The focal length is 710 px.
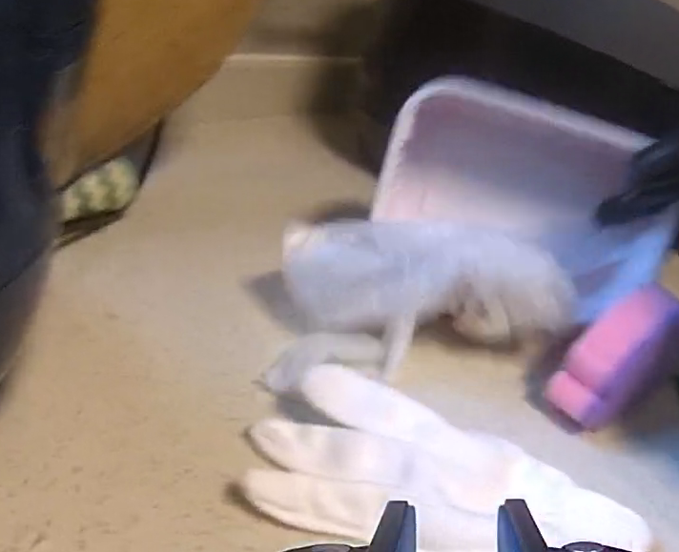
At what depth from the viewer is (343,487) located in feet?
0.860

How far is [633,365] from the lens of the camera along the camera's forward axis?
337 millimetres

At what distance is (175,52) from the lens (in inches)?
16.03

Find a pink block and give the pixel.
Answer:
[622,364]

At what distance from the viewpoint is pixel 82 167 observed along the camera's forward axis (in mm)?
387

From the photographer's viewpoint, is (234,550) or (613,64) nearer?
(234,550)

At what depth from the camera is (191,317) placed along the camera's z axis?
35.0 centimetres

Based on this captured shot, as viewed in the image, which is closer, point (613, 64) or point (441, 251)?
point (441, 251)

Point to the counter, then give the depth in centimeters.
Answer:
[88, 440], 25.9 centimeters

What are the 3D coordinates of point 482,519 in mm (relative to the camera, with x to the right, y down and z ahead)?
(54, 95, 262)

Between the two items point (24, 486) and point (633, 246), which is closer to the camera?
point (24, 486)

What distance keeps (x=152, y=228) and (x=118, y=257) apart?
1.73 inches

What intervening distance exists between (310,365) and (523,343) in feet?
0.504

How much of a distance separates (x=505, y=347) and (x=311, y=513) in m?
0.192

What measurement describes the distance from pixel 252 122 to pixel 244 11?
0.698ft

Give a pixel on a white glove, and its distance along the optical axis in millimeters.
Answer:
[431,469], 272 millimeters

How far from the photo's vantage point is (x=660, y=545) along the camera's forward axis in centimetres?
28.2

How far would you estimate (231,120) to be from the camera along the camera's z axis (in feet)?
2.056

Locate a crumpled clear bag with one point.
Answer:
[412,278]

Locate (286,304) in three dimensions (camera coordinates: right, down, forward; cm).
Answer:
(-2.9, 1.5, 38.4)

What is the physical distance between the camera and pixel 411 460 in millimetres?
273
